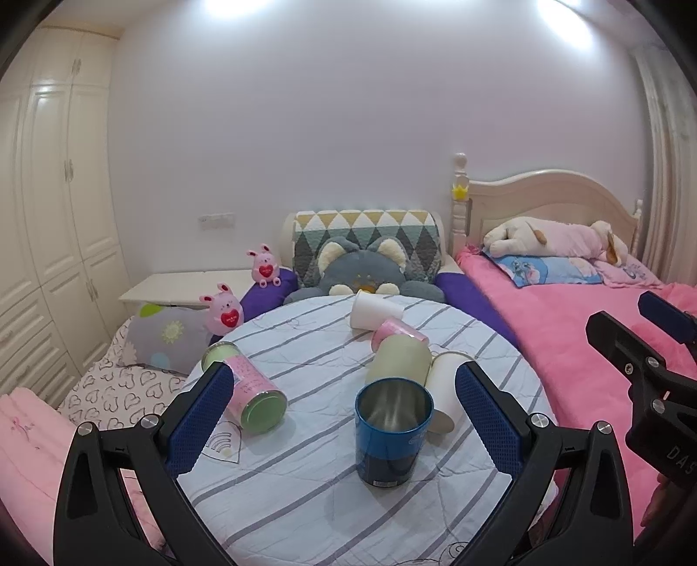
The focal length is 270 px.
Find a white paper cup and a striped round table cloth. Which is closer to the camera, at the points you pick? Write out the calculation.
White paper cup: at (371, 309), depth ≈ 45.4 cm
Striped round table cloth: at (282, 496), depth ≈ 20.5 cm
Depths: 20.5 < 45.4
Closer: striped round table cloth
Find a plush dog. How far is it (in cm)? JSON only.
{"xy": [523, 234], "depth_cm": 102.8}
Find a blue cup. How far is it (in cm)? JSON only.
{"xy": [393, 407], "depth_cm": 22.1}
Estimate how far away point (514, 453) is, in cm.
5.7
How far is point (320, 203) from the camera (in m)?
1.297
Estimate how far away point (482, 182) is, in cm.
113.4
